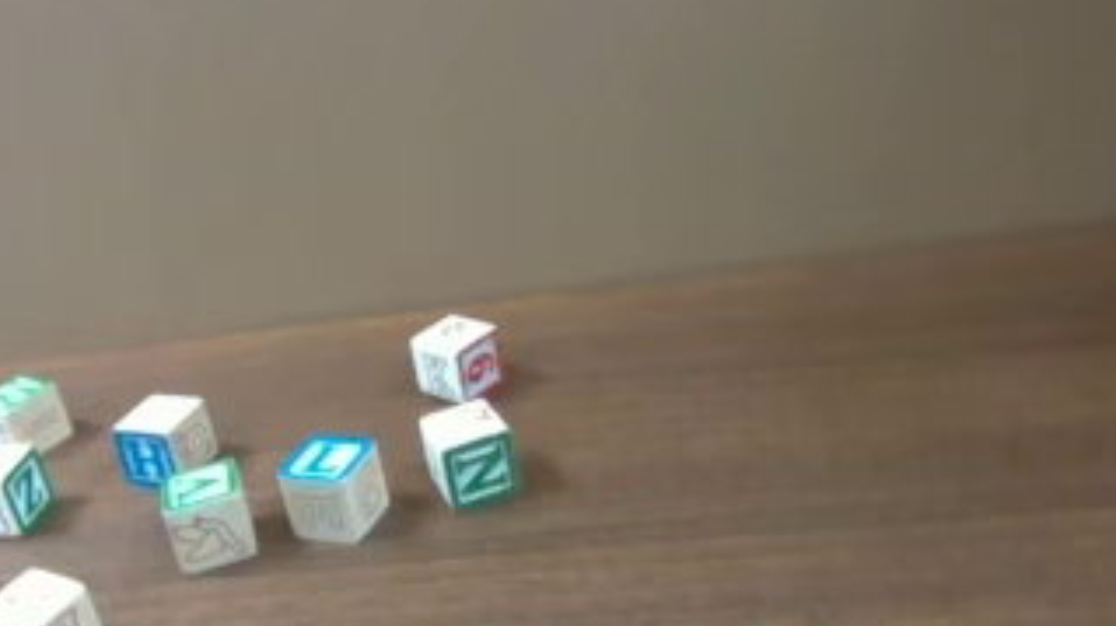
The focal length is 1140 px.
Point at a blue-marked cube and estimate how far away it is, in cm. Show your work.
Location: (166, 435)
Edge pixels: (118, 461), (208, 413)
Apparent size = √((208 - 118)² + (461 - 413)²) = 102 px
Actual size ≈ 4.4 cm
Distance = focal length · actual size / apparent size = 1140 · 4.4 / 102 = 49.2 cm
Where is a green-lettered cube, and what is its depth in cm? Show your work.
Location: (204, 498)
Edge pixels: (192, 468), (221, 565)
Apparent size = √((221 - 192)² + (565 - 468)²) = 101 px
Actual size ≈ 4.0 cm
Distance = focal length · actual size / apparent size = 1140 · 4.0 / 101 = 45.1 cm
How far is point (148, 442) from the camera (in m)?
0.495
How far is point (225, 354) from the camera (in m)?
0.622
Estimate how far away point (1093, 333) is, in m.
0.506
